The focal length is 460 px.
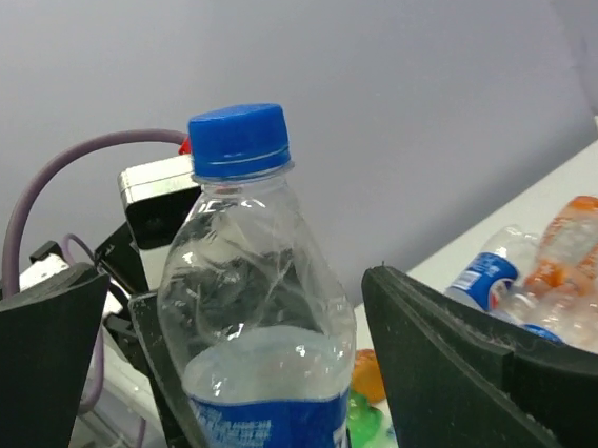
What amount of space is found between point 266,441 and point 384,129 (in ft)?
2.270

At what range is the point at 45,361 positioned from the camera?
0.099 metres

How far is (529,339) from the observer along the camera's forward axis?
9.2 centimetres

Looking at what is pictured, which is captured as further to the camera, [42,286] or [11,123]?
[11,123]

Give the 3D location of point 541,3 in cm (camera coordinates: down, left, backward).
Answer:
(-36.1, -39.3, -78.9)

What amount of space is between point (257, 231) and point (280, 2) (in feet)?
2.112

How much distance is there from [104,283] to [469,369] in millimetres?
109

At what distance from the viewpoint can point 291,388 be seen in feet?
0.463

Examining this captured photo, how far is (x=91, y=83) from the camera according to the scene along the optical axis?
2.105ft

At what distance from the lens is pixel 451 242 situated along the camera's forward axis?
2.698 feet

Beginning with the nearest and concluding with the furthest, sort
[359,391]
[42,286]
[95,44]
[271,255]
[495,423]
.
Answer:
1. [495,423]
2. [42,286]
3. [271,255]
4. [359,391]
5. [95,44]

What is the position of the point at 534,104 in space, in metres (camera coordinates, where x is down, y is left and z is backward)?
(-0.207, -0.402, -0.837)

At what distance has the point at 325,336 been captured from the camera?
145 millimetres

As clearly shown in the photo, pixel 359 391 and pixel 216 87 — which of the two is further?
pixel 216 87

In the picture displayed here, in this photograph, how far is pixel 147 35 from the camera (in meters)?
0.645

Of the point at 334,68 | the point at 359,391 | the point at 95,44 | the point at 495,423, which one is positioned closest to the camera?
the point at 495,423

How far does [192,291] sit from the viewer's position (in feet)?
0.465

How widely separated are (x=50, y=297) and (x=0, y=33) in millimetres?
675

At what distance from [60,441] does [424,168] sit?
30.50 inches

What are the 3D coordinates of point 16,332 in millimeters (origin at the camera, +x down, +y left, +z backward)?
(22, 57, -86)

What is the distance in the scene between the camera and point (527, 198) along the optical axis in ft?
2.654

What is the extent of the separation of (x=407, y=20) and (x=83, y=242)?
2.047 ft

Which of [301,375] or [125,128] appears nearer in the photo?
[301,375]
